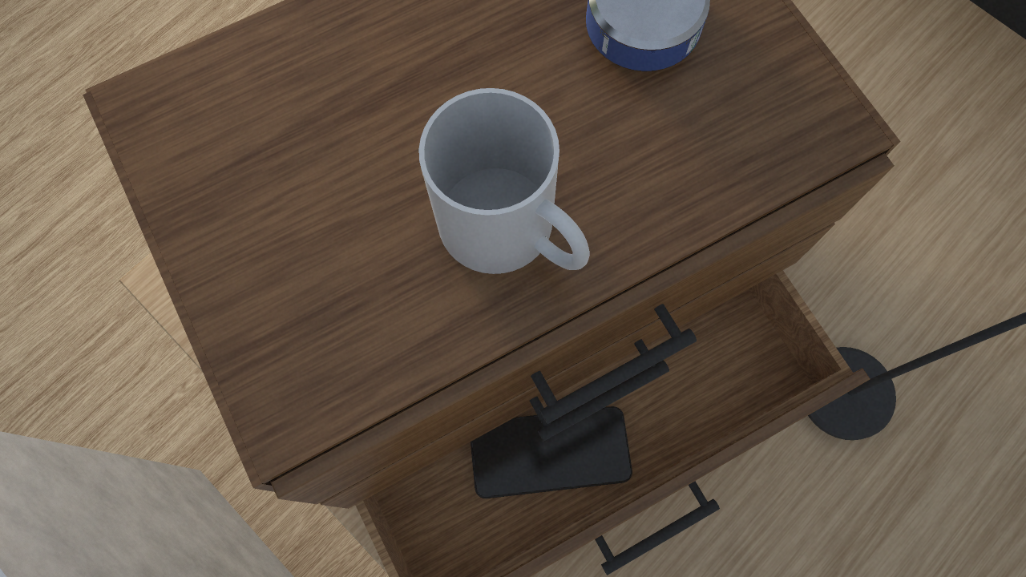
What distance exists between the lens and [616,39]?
544 millimetres

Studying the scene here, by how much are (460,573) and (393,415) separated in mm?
338

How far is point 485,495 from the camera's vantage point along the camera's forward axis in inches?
31.30

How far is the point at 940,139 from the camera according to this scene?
104.7cm

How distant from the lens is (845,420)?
36.27 inches

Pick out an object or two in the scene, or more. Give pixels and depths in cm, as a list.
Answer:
- phone (553,460): 80.4 cm

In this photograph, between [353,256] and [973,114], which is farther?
[973,114]

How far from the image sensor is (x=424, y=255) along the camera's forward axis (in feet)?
1.75

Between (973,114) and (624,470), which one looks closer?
(624,470)

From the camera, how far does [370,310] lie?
52.1 centimetres

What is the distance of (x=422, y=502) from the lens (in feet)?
2.63

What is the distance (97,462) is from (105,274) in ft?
2.40

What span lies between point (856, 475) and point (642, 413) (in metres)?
0.29

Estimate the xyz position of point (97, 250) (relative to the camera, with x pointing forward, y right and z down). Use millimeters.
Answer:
(1867, -983, -90)

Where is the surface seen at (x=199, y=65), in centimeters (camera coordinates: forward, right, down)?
(57.8, -23.0, -16.4)

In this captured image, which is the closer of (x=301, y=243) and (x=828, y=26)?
(x=301, y=243)

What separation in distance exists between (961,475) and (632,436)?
0.41 m

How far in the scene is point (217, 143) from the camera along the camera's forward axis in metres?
0.56
